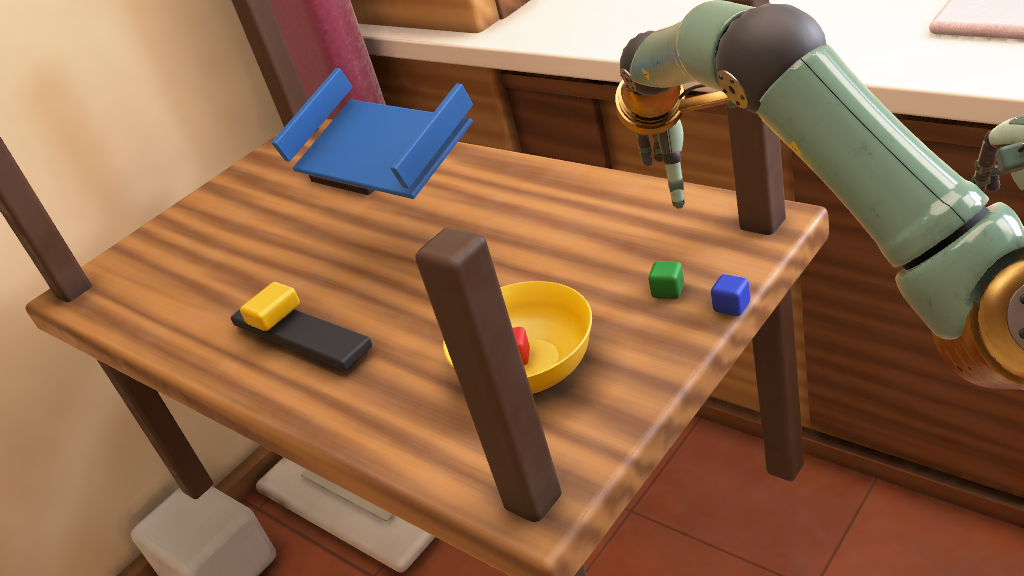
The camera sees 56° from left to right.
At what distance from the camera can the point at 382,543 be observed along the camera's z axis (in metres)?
1.949

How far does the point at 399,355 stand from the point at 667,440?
0.340 metres

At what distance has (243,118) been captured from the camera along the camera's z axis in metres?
2.019

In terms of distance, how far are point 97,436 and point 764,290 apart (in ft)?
4.689

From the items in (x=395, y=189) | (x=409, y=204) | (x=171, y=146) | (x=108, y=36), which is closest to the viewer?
(x=395, y=189)

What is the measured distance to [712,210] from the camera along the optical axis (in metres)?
1.217

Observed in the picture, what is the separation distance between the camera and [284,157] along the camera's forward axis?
4.003 ft

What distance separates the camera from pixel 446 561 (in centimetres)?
191.9

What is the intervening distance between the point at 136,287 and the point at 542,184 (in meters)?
0.612

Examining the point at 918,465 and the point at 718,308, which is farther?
the point at 918,465

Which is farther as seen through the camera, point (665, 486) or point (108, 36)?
point (665, 486)

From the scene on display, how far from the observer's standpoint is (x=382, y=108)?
4.069ft

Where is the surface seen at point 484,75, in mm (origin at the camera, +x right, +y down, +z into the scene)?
(-51, -397, 1789)

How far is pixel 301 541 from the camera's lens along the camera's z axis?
6.732 ft

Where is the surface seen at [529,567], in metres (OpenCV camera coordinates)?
(0.016, 0.250, 0.857)

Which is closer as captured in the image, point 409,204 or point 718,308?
point 718,308

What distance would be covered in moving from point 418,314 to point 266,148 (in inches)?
25.67

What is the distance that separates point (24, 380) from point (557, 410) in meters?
1.235

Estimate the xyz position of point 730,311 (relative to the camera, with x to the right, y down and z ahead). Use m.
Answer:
(0.238, 0.026, 1.042)

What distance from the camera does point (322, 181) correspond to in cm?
152.0

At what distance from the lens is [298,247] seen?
1.384 meters

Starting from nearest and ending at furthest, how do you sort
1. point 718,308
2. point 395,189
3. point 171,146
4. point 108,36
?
point 718,308, point 395,189, point 108,36, point 171,146

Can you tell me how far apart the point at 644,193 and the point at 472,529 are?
56.7cm
